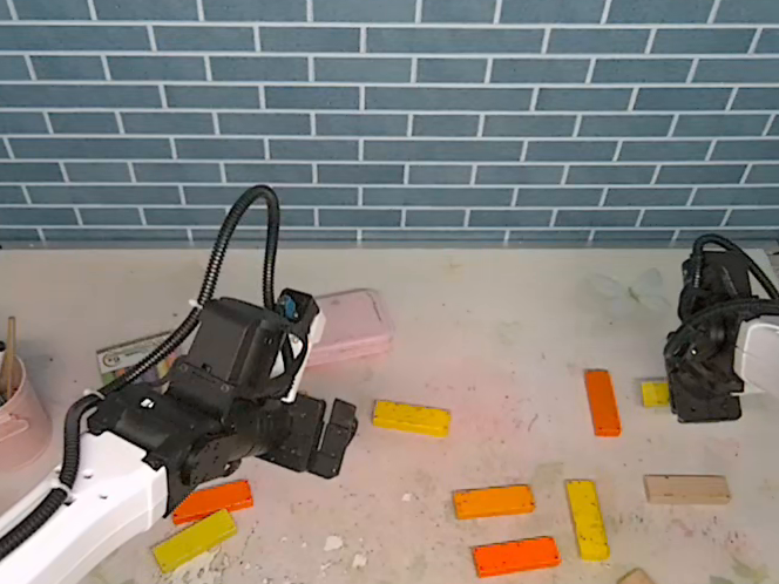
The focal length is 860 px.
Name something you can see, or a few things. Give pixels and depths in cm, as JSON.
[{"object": "orange block centre low", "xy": [522, 554], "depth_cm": 93.8}]
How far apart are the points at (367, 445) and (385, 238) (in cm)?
36.8
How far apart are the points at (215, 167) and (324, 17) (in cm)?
26.9
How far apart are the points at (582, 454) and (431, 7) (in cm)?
55.0
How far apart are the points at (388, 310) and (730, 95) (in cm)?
51.0
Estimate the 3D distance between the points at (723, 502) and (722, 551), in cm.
6.1
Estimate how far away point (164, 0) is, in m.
0.981
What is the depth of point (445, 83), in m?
1.068
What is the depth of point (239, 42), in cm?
102.0
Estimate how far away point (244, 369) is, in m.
0.641
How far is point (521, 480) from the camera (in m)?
1.001
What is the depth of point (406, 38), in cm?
101.8
